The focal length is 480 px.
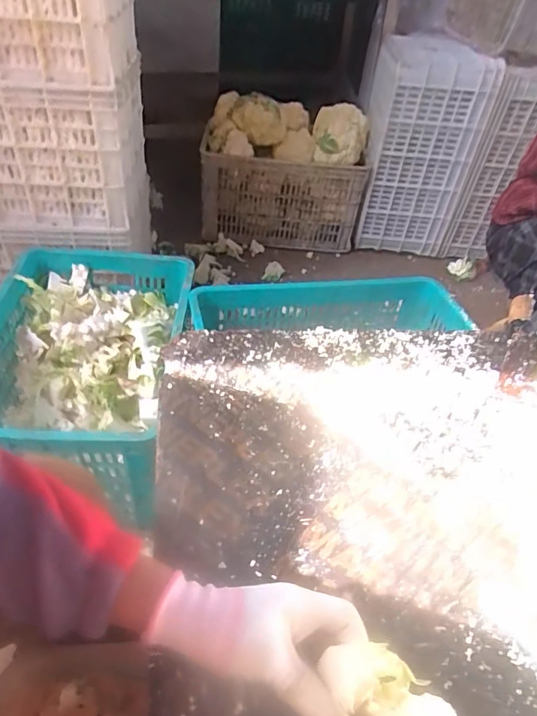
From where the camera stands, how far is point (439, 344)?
2.477 ft

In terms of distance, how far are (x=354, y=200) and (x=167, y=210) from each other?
28.47 inches

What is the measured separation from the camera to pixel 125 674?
438mm

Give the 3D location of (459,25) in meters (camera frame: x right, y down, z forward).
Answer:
(0.573, -0.972, 1.763)

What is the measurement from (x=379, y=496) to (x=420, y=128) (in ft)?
4.684

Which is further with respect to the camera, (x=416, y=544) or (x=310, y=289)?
(x=310, y=289)

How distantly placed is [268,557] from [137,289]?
80.4cm

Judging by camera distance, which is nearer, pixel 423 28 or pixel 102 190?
pixel 102 190

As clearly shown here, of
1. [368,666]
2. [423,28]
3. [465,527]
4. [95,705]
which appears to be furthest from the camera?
[423,28]

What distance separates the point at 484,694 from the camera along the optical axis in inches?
13.86

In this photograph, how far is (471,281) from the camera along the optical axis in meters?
1.738

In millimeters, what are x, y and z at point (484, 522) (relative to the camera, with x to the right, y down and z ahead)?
(228, 180, 497)

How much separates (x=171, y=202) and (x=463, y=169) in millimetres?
1016

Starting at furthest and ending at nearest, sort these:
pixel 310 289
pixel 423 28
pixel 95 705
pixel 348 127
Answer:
pixel 423 28 → pixel 348 127 → pixel 310 289 → pixel 95 705

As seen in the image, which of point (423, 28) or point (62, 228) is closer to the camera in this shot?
point (62, 228)

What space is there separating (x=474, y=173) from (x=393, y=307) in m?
0.821

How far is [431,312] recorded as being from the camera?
3.544ft

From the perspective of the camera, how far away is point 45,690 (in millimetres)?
392

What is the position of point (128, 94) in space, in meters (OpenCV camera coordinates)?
(-0.305, -0.533, 1.138)

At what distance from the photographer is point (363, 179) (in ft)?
5.524

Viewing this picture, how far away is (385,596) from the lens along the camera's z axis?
0.416 meters

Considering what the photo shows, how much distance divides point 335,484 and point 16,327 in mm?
758

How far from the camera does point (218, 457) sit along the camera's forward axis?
1.755 ft
